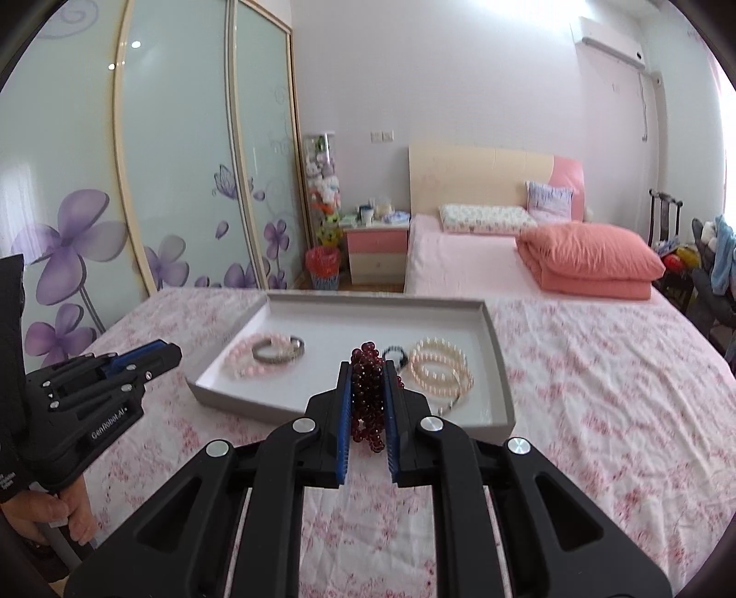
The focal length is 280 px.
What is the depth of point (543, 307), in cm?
39.3
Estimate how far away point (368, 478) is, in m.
0.196
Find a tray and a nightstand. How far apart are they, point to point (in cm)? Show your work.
Tray: pixel (333, 324), depth ~ 39.4 cm
Nightstand: pixel (376, 250), depth ~ 201.8 cm
Offset in the image plane ~ 40.3 cm
Depth offset = 201.8 - 39.4 = 162.4 cm
Straight-line distance = sqrt(offset in the image plane**2 + depth offset**2) = sqrt(40.3**2 + 162.4**2) = 167.3 cm
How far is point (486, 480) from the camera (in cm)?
6.2
